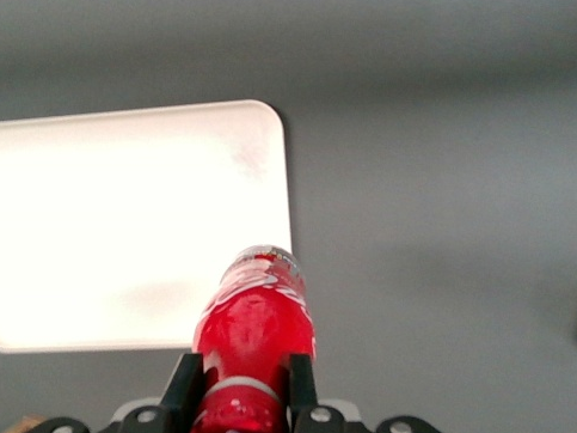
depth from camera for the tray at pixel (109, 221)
0.501m.

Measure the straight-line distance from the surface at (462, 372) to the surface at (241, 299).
0.413m.

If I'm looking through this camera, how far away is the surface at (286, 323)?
0.176m.

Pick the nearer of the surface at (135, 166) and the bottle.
The bottle.

